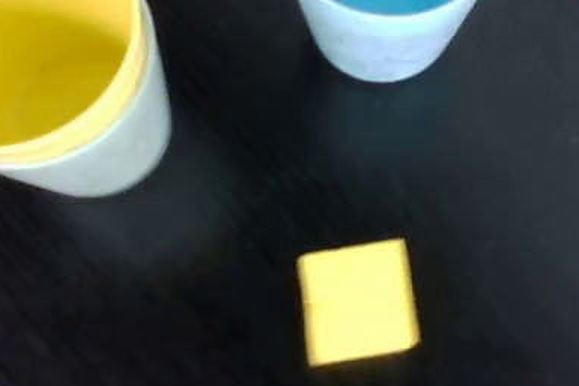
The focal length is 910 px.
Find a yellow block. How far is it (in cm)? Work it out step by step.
Position in the image: (360, 302)
Opposite edges: (349, 246), (365, 359)
Span in the image = √((365 − 349)² + (359 − 246)²) = 114 px
Physical span ≈ 4.1 cm
Depth = focal length × physical span / span in the image = 910 × 4.1 / 114 = 32.7 cm
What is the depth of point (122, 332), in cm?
34.8
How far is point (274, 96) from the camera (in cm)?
38.0
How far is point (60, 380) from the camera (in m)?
0.341
